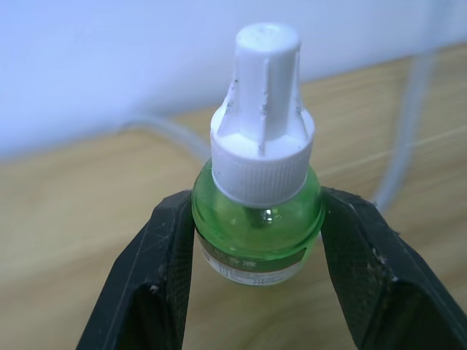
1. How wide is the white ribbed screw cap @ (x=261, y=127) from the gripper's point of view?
2.2 centimeters
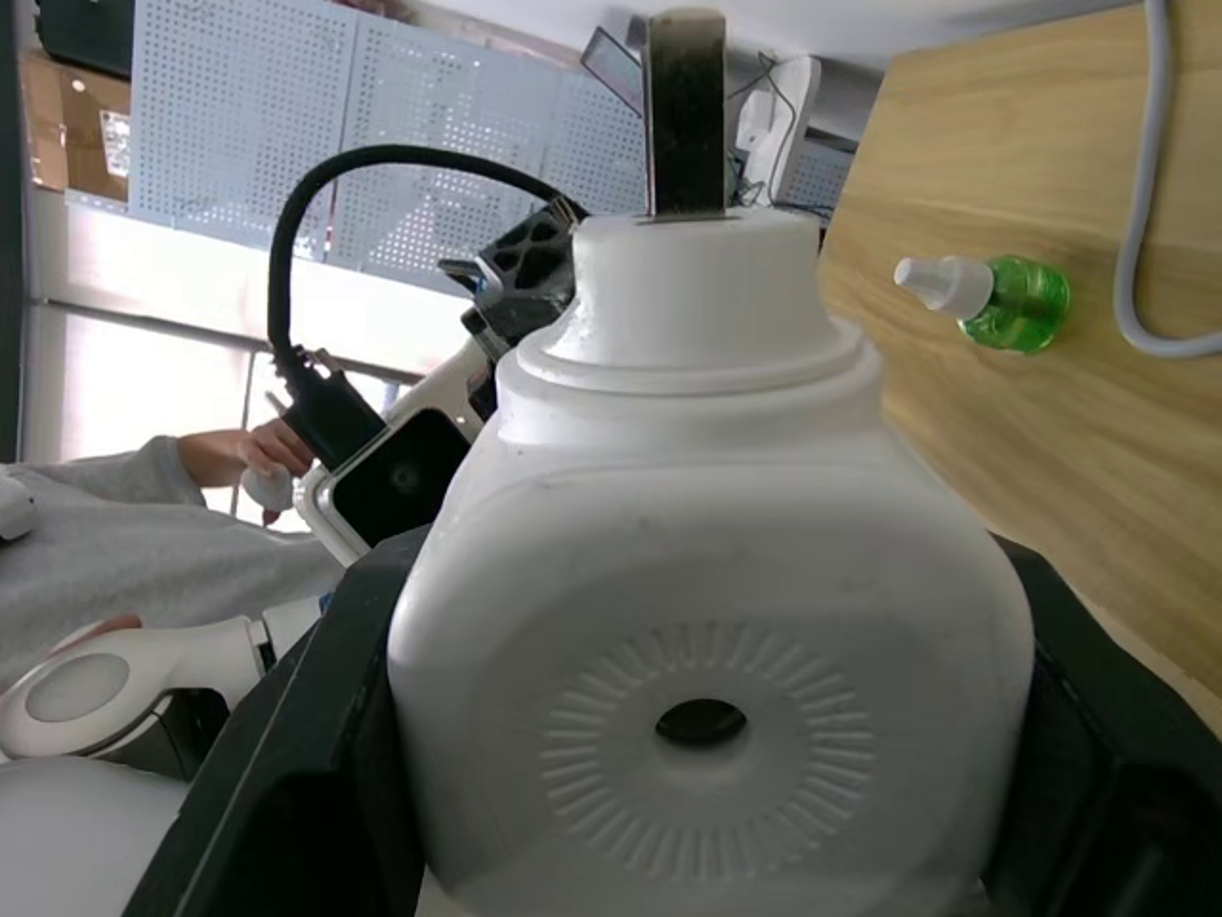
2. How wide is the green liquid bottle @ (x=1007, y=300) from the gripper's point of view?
4.1 centimeters
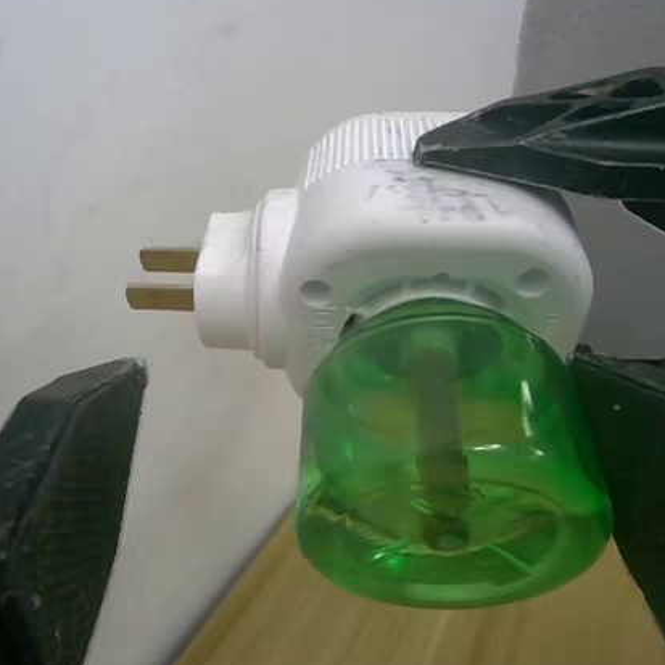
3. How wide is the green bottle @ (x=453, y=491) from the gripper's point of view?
3.9 centimeters
